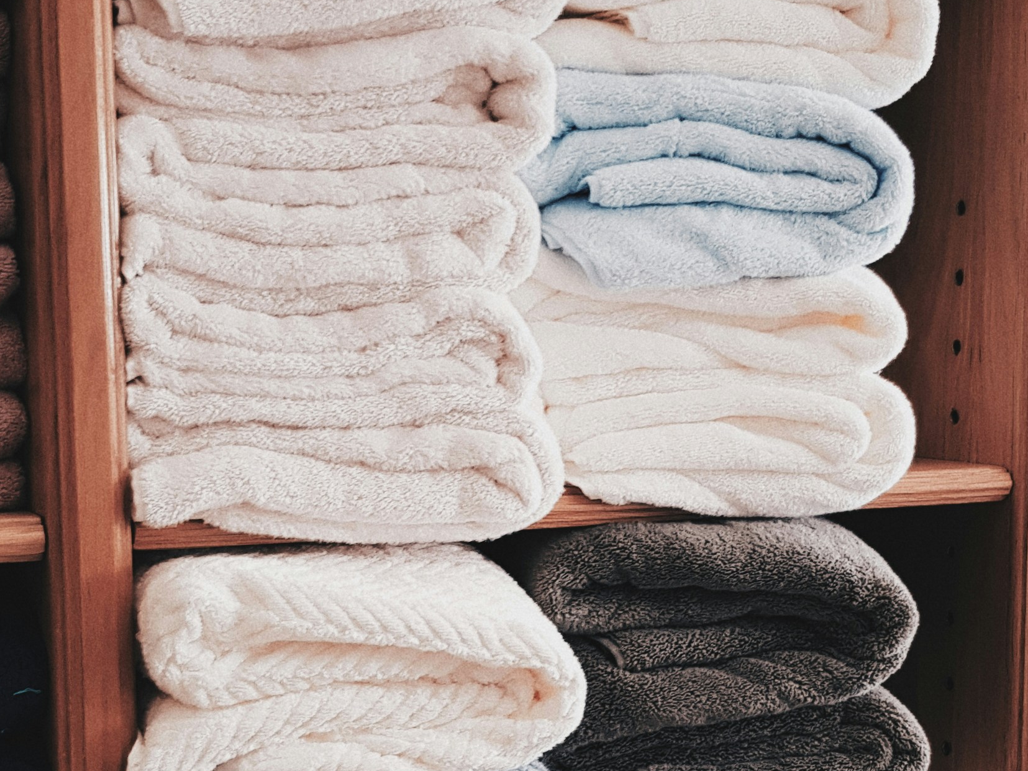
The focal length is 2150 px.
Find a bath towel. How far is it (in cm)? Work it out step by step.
Position in the image: (345, 683)
Endpoints: (159, 688), (580, 668)
Size in pixels = sqrt((580 - 159)^2 + (688 - 668)^2) = 421 px
Physical size ≈ 31.3 cm
Distance = focal length * physical size / size in pixels = 2150 * 31.3 / 421 = 159.8 cm
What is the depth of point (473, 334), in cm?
166.8
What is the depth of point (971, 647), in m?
2.047
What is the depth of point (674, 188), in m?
1.776
